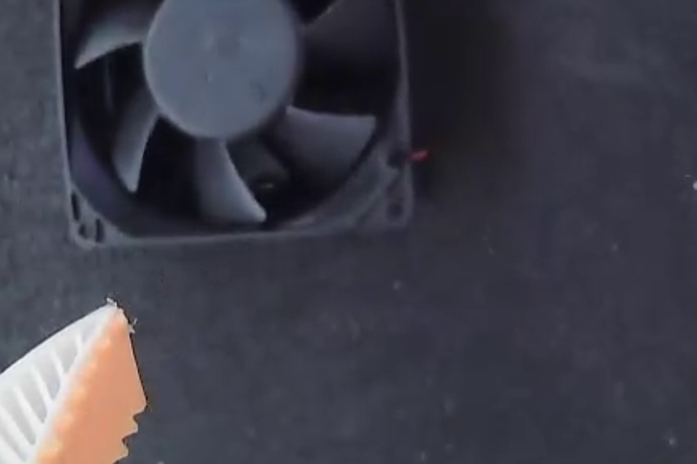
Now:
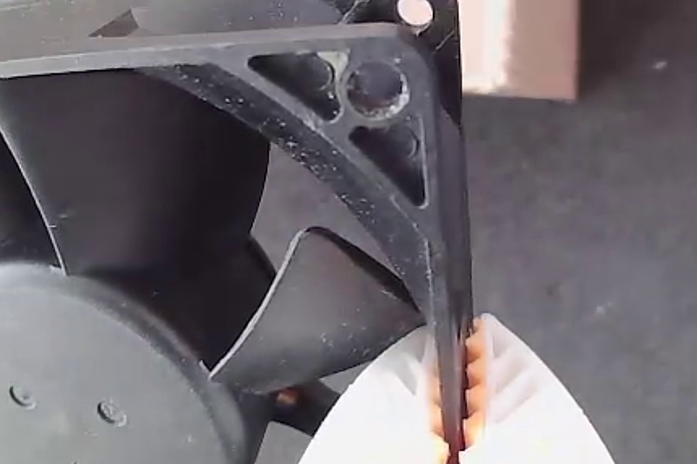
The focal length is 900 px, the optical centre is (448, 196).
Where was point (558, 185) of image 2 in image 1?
out of view
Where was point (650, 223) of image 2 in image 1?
out of view
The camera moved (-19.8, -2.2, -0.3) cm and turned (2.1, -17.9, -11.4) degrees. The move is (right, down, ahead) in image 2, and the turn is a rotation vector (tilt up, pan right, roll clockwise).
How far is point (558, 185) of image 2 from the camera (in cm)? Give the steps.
In image 1: out of view, so can't triangulate
Depth ≈ 31.8 cm
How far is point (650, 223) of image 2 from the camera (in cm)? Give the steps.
In image 1: out of view, so can't triangulate
Depth ≈ 30.7 cm
